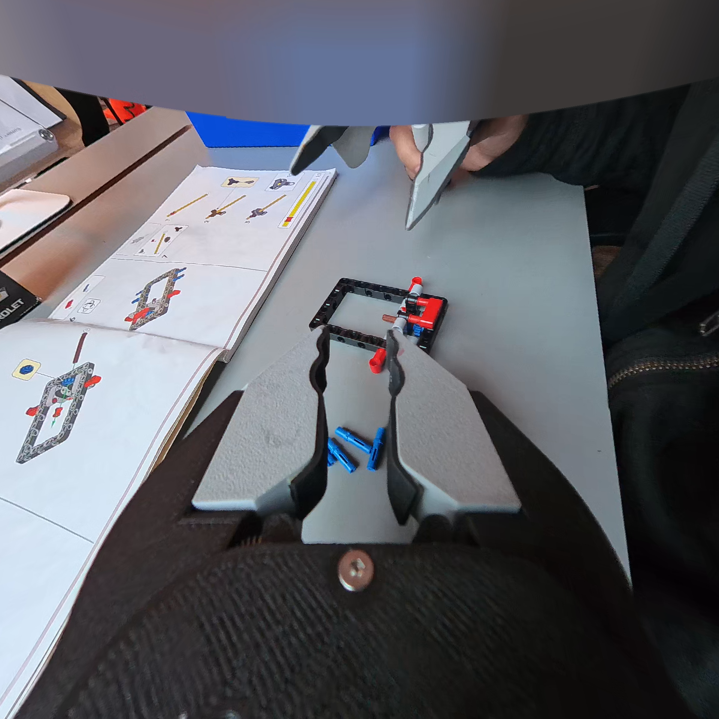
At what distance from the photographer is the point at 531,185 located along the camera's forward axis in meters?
0.297

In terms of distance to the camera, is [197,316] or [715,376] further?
[197,316]

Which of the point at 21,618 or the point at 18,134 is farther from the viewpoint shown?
the point at 18,134

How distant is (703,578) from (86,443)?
1.119 ft

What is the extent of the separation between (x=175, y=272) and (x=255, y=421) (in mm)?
262

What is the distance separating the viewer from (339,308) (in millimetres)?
238

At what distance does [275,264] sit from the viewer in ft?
0.879

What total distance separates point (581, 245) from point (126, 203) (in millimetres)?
507

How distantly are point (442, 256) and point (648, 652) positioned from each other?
25.0 centimetres

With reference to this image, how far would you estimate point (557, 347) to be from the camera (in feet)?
0.640

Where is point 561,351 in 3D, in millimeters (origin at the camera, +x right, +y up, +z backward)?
(129, 5, -193)

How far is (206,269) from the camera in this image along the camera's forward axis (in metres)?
0.277

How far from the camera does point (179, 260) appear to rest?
0.291 m

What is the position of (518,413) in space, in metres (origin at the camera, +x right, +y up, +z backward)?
(0.092, -0.031, -0.175)

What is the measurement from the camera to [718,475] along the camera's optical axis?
5.69 inches

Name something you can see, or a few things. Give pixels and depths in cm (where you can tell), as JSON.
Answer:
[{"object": "plain grey worktop", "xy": [505, 241], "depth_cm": 25.6}, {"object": "clear stand", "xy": [23, 128]}, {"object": "open instruction booklet", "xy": [202, 280], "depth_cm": 26.9}, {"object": "blue plastic storage bin", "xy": [249, 130]}, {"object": "brown wooden bench", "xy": [116, 171], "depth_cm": 44.9}]

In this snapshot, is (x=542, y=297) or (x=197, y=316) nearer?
(x=542, y=297)

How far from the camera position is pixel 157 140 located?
500 mm
